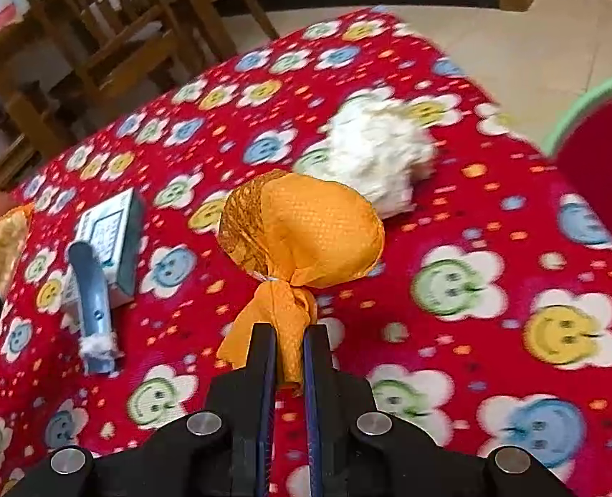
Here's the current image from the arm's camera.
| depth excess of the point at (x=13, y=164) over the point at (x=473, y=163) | 91.3 centimetres |
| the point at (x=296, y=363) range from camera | 11.2 centimetres |
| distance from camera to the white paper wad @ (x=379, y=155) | 19.1 centimetres |
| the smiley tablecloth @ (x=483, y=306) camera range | 17.0 centimetres |
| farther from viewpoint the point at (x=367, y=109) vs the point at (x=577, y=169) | the point at (x=577, y=169) |
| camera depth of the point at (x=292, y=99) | 33.1 centimetres |
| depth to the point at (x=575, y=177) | 28.2 centimetres |
